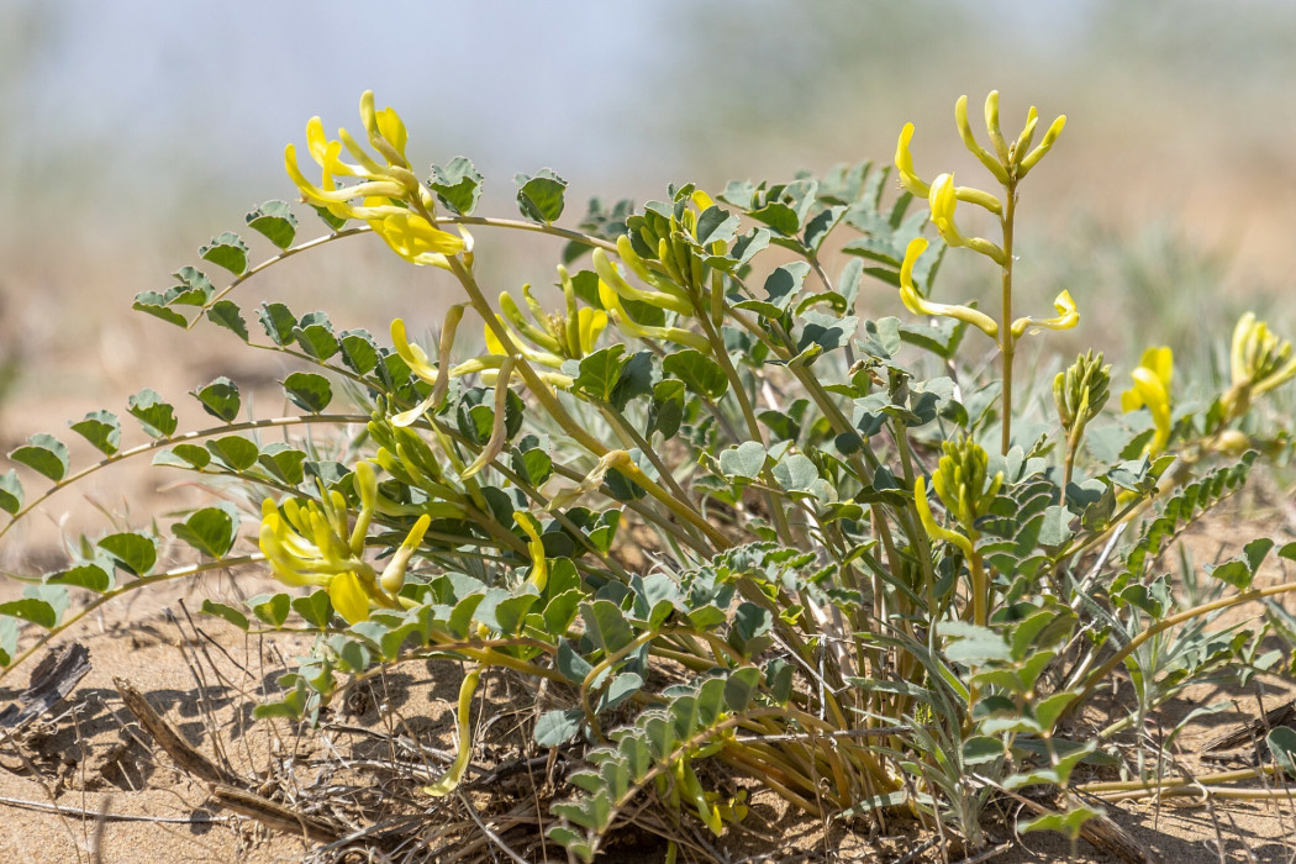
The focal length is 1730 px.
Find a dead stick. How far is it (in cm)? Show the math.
Pixel: (274, 814)
Opposite edges: (210, 788), (340, 837)
Size in the image = sqrt((340 - 210)^2 + (837 - 788)^2) = 139 px
Actual size ≈ 3.8 cm
Depth = focal length * actual size / size in the image = 1730 * 3.8 / 139 = 47.3 cm
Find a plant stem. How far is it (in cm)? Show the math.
Pixel: (1007, 315)
Opposite edges: (1005, 454), (1010, 178)
Size in the image = sqrt((1010 - 1005)^2 + (454 - 178)^2) = 276 px
Actual size ≈ 7.1 cm
Depth = focal length * actual size / size in the image = 1730 * 7.1 / 276 = 44.5 cm
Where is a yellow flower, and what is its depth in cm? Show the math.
Pixel: (377, 185)
Opposite edges: (309, 122), (457, 254)
Size in the image = sqrt((457 - 309)^2 + (254 - 122)^2) = 198 px
Actual size ≈ 4.9 cm
Depth = focal length * actual size / size in the image = 1730 * 4.9 / 198 = 42.8 cm
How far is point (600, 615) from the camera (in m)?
0.413
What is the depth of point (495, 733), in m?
0.527
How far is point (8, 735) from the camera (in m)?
0.539
